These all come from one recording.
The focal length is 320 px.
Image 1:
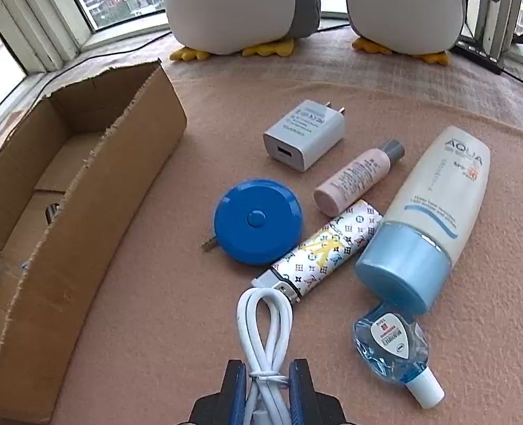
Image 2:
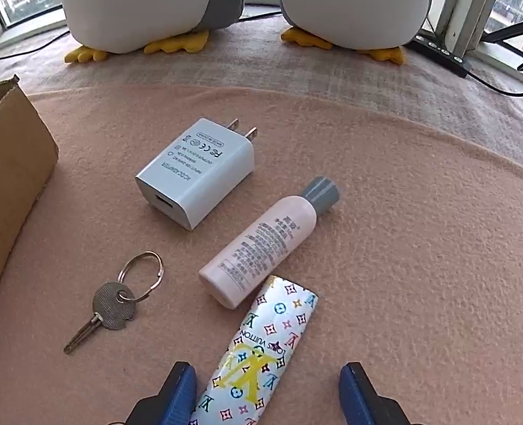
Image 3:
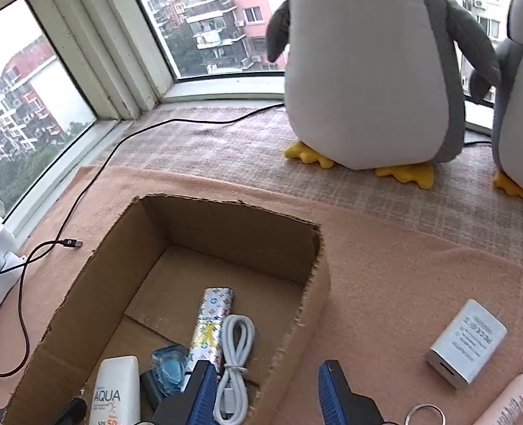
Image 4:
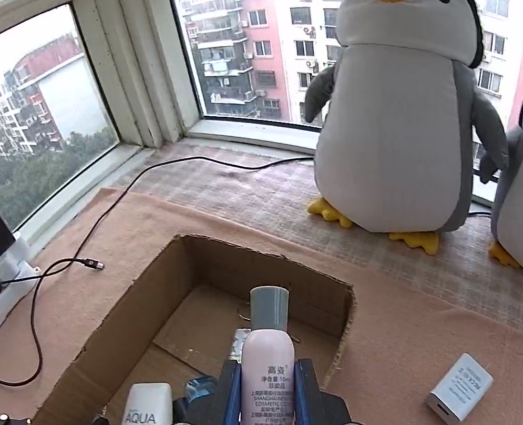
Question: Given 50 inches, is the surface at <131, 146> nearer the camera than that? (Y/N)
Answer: Y

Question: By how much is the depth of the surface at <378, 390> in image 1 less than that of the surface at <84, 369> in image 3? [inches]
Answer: 3.5 inches

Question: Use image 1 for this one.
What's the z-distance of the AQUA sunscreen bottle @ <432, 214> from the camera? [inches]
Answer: 5.8 inches

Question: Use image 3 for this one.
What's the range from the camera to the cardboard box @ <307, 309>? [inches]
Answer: 6.4 inches

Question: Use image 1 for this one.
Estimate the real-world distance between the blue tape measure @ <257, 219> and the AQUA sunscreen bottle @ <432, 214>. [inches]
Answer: 3.7 inches

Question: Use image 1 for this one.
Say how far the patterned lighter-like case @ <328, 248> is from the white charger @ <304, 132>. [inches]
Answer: 3.2 inches

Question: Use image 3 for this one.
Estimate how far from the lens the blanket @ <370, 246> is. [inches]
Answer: 9.6 inches

